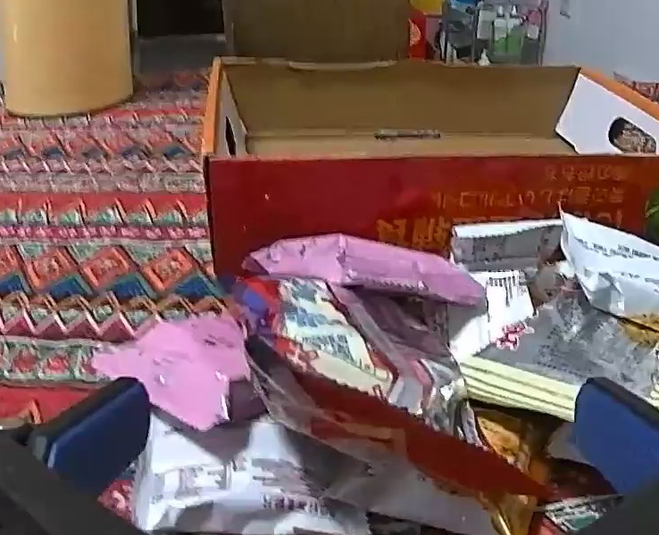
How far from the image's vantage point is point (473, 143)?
0.564 m

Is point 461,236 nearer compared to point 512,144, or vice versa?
point 461,236

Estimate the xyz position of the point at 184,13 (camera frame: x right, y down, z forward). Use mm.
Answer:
(-1096, -1866, 4627)

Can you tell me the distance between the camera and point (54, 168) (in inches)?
19.53

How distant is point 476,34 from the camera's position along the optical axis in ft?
6.836

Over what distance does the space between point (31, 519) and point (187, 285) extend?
0.952 feet

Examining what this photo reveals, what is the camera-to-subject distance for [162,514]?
0.205 meters

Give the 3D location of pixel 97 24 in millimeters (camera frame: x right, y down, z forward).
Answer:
(-229, -233, 594)

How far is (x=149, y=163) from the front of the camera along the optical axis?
507mm

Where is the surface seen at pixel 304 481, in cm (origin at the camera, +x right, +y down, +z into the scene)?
(-0.9, 7.4, 22.2)

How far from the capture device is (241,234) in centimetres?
34.8

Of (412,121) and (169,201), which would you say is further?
(412,121)

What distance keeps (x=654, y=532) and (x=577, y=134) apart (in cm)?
54.2

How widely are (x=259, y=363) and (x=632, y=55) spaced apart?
5.567ft

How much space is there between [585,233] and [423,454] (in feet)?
0.492

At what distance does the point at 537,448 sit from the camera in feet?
0.751

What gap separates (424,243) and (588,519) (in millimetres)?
185

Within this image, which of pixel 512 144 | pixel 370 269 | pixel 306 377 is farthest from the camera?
pixel 512 144

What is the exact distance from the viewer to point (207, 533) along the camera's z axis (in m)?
0.215

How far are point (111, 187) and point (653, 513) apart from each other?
450 millimetres

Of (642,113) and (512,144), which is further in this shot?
(512,144)

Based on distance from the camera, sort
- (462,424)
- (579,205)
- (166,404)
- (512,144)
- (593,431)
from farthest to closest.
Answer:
(512,144), (579,205), (166,404), (462,424), (593,431)

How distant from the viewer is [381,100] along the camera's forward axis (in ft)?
1.812
